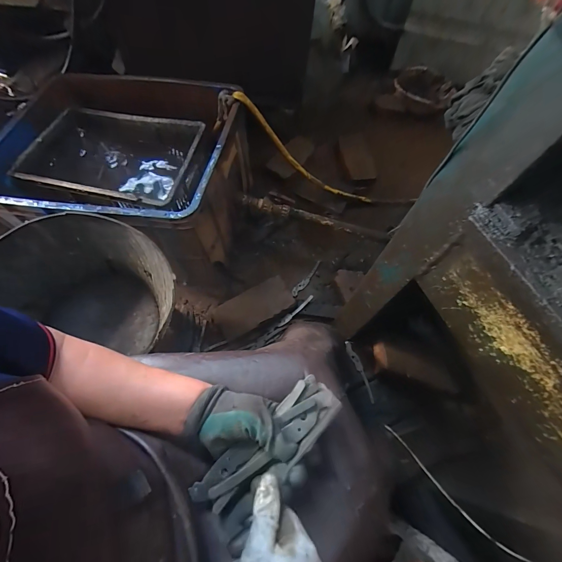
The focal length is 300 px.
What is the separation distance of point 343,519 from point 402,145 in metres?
1.64

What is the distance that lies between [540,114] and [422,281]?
273 mm

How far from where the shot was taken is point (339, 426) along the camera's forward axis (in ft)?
1.25

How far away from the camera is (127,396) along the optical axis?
33.4 centimetres

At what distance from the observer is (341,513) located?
1.088ft

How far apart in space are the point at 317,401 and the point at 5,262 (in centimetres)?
78.5

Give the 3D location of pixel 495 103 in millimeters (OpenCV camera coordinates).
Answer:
(210, -174, 293)

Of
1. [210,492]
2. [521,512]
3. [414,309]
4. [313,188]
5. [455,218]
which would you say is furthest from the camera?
[313,188]

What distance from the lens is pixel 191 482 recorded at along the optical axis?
33.9cm

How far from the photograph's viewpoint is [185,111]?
1035mm

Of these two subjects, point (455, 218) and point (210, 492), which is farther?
point (455, 218)

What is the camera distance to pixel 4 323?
258mm

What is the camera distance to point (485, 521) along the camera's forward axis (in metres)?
0.55

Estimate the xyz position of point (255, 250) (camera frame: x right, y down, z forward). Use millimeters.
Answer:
(-92, -112, 1090)

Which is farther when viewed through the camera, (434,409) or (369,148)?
(369,148)

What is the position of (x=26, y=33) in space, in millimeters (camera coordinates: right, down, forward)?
(-777, -756, 911)

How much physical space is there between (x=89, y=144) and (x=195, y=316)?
2.250 feet

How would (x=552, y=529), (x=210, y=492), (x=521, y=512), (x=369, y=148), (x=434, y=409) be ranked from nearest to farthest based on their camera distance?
1. (x=210, y=492)
2. (x=552, y=529)
3. (x=521, y=512)
4. (x=434, y=409)
5. (x=369, y=148)

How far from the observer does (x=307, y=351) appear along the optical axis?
454 millimetres

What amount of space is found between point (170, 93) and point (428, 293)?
39.59 inches

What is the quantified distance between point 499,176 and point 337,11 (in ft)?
6.38

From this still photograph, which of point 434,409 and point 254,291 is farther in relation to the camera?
point 254,291

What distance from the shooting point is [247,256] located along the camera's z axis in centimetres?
108.1
